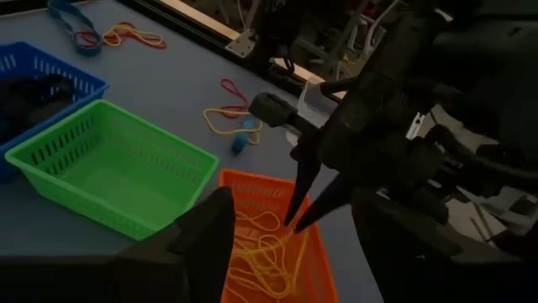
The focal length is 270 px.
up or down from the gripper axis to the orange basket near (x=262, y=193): down
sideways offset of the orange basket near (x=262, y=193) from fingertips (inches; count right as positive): -0.8
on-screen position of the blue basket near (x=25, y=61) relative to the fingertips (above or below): above
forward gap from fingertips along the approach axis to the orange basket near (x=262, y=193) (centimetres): 19.6
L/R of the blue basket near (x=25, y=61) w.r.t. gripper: left
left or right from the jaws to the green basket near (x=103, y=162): left
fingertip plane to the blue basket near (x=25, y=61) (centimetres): 24.1
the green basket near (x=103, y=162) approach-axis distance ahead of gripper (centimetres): 19.1
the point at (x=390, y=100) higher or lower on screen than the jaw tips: higher
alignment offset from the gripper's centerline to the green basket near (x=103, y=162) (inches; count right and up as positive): [-8.0, -2.4]
